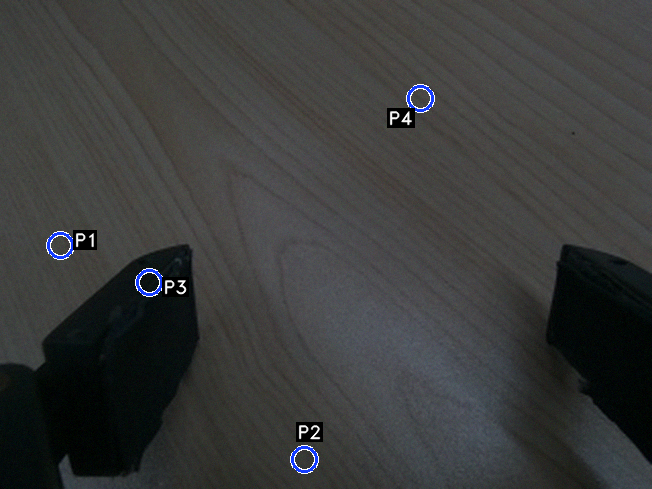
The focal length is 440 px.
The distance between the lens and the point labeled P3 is 3.0 inches.
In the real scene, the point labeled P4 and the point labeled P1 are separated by 4.4 inches, point to point.
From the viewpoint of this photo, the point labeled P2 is 3.6 inches away.
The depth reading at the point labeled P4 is 5.4 inches.
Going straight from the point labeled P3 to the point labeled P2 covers 1.9 inches.
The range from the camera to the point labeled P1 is 4.6 inches.
